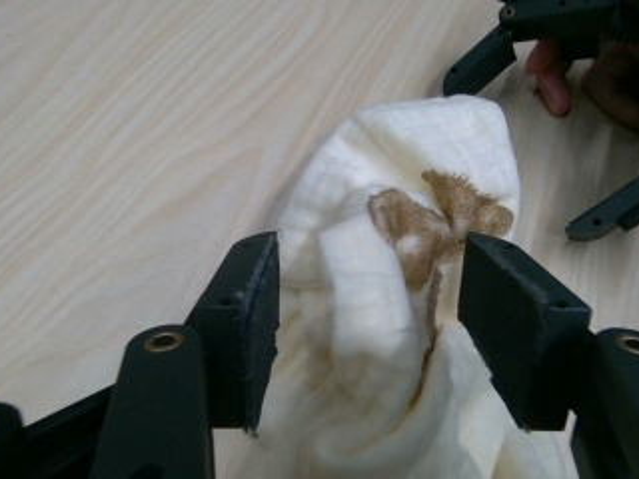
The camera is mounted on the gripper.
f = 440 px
Input: Say the depth of the spot at (74, 106). (Unit: centimeters) Answer in JSON.
Output: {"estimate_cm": 20.9}
Input: Check whether the spot at (182, 32) lies at a greater depth than the spot at (104, 342). Answer in JSON.
Output: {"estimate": true}
Input: Tell me the distance between the spot at (276, 42) and the spot at (580, 372). (Unit: centimeters) Answer in JSON.
Output: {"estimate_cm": 23.8}
Input: I'd like to know the distance between the spot at (104, 342) and the spot at (570, 148). (Unit: centimeters) Answer in JSON.
Output: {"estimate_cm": 23.7}
Input: Compute the depth of the spot at (276, 42) in camera coordinates. (Unit: centimeters) Answer in JSON.
Output: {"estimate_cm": 25.2}
Input: How far is it from the spot at (74, 106) over to the spot at (182, 32) (centimeters)? Answer in JSON.
Output: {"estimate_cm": 7.8}
Input: What's the range from the camera to the spot at (570, 148) (centimeters)? Answer in JSON.
Output: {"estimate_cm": 22.7}
